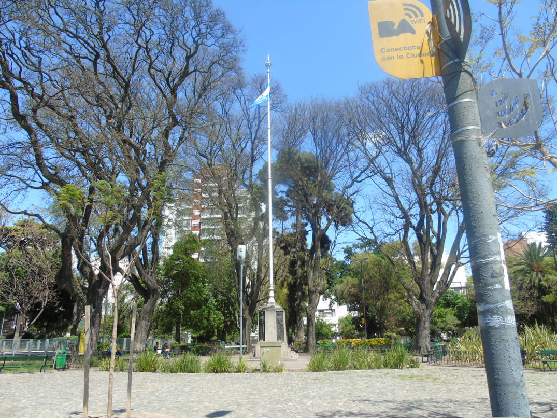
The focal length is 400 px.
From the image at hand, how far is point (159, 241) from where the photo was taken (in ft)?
83.4

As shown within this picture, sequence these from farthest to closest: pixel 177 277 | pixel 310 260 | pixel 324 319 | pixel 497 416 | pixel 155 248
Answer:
pixel 324 319 > pixel 177 277 > pixel 310 260 > pixel 155 248 > pixel 497 416

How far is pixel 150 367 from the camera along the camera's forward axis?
47.5ft

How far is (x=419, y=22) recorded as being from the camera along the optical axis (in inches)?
122

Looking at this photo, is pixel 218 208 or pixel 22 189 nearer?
pixel 22 189

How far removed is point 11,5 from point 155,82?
645cm

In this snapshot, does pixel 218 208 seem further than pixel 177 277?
No

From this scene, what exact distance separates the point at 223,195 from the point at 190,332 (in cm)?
3218

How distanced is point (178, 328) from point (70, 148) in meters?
26.6

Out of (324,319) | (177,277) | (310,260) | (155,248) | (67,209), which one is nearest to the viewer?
(67,209)

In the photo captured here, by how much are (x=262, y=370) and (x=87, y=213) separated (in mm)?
9353

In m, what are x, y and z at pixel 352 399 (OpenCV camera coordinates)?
(1.56, 4.01, 8.37)

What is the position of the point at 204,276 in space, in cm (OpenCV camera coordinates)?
(-698, 636, 3753)

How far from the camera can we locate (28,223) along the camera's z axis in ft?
89.4

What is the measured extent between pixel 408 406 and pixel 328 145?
21321 millimetres

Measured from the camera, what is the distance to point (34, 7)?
15.0 m

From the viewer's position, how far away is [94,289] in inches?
728

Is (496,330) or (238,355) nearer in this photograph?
(496,330)

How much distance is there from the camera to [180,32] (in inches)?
793

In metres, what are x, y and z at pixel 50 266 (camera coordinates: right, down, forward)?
(-17.96, 4.55, 31.19)

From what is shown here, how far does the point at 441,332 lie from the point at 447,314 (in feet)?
20.1

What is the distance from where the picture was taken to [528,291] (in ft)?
119

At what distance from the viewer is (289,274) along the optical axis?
33.2 metres
